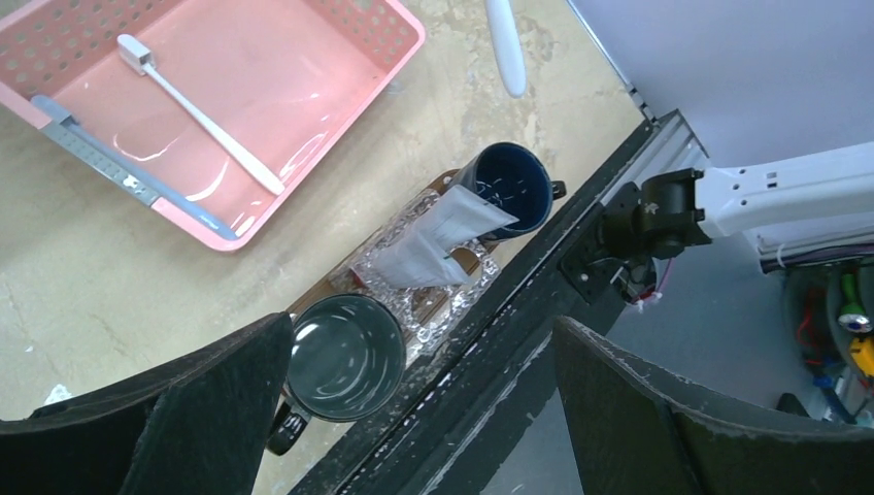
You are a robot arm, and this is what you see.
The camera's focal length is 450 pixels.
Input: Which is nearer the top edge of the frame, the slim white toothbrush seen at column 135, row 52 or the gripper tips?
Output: the slim white toothbrush seen at column 135, row 52
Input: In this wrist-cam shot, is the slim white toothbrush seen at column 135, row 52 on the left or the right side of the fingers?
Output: left
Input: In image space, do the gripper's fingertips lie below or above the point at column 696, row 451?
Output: above
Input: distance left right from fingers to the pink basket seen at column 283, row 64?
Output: left 15.8 cm
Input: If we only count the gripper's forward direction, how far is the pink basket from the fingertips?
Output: roughly 36.7 cm
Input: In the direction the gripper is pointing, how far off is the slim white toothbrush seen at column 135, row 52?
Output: roughly 29.9 cm
